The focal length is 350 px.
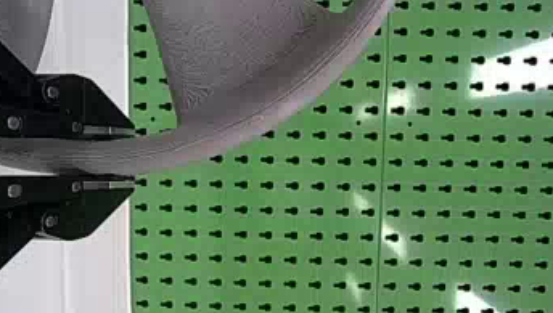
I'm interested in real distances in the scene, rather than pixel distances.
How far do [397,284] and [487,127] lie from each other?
35.9 centimetres

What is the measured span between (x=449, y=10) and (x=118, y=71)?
0.631 m

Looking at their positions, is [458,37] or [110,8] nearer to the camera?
[110,8]

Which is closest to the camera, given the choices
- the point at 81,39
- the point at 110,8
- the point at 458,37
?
the point at 81,39

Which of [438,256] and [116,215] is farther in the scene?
[438,256]

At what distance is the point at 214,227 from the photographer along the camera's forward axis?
2.257 feet

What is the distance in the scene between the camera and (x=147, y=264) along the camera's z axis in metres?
0.692

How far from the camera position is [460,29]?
0.663 m

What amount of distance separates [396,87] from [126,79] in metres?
0.519

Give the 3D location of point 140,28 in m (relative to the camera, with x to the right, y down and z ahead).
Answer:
(-0.262, -0.248, 0.664)

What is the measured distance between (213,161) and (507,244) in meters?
0.610

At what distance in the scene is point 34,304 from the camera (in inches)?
17.72

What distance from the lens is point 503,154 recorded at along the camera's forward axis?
68.0 cm

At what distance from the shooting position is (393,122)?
2.215 feet

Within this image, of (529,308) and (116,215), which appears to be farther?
(529,308)

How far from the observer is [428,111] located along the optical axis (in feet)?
2.227

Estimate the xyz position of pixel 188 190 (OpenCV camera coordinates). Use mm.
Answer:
(-172, 67, 682)

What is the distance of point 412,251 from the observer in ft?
2.273

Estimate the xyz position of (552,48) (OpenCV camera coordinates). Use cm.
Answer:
(53.1, -20.8, 66.7)

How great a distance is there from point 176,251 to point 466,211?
585mm

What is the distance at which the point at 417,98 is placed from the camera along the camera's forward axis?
672 mm

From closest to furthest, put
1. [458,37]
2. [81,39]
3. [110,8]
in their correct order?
[81,39] → [110,8] → [458,37]

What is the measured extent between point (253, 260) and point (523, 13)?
0.708 meters
